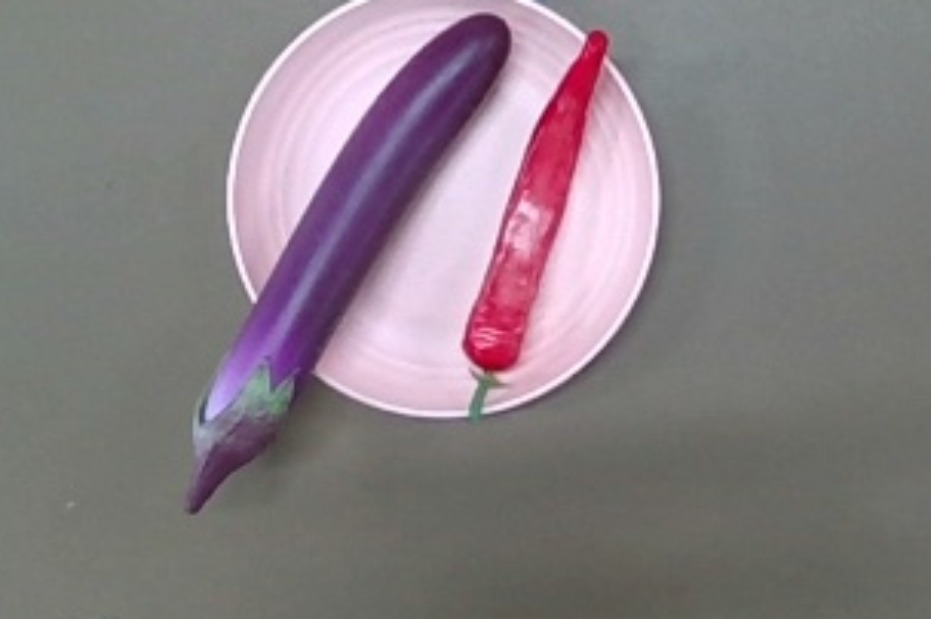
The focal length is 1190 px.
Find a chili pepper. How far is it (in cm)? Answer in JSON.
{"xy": [494, 335], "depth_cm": 52.4}
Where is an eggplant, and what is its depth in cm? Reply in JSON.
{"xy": [427, 105], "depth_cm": 51.9}
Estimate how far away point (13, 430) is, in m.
0.577
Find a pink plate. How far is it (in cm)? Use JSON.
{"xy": [393, 360], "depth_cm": 54.8}
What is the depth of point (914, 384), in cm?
54.6
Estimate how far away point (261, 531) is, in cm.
57.0
